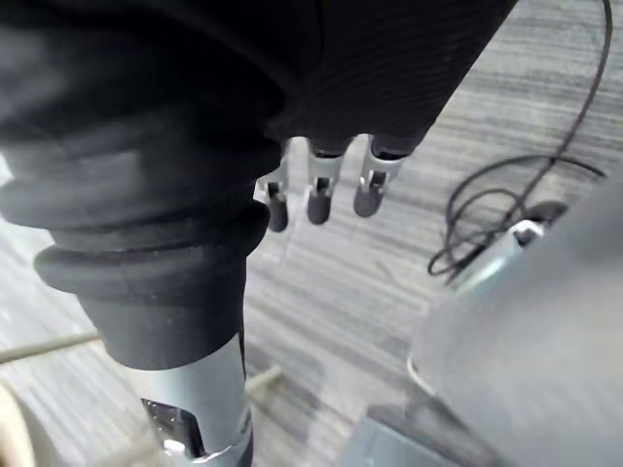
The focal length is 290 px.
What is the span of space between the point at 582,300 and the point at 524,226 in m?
0.314

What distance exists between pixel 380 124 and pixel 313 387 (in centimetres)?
58.2

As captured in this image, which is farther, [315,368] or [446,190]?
[315,368]

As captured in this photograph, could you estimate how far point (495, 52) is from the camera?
1.463 ft

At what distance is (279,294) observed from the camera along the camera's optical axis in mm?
618

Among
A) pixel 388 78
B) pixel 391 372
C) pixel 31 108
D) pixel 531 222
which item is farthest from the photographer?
pixel 391 372

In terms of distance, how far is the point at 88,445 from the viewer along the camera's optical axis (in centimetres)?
95.3

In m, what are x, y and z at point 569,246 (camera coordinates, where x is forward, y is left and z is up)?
(0.181, -0.164, -0.001)

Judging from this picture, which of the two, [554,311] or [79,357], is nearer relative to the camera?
[554,311]

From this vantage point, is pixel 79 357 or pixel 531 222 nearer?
pixel 531 222

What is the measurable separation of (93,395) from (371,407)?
2.937ft

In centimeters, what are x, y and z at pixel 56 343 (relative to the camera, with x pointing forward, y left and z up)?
(55.2, 46.2, -18.6)

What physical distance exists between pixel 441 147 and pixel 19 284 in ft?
5.021

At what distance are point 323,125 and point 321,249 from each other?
1.580ft

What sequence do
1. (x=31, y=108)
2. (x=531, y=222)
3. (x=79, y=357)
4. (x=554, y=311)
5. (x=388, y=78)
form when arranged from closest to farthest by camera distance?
(x=31, y=108) < (x=388, y=78) < (x=554, y=311) < (x=531, y=222) < (x=79, y=357)

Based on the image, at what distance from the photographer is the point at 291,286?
605 mm

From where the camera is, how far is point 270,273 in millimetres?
627

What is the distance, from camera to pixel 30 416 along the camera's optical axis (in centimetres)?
34.7

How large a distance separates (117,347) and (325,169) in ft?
0.451

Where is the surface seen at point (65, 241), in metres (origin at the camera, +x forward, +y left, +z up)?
(0.051, 0.041, 0.001)

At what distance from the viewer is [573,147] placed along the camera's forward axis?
0.405 meters

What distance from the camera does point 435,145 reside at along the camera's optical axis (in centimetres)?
48.2

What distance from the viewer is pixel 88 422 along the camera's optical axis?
95.0 cm
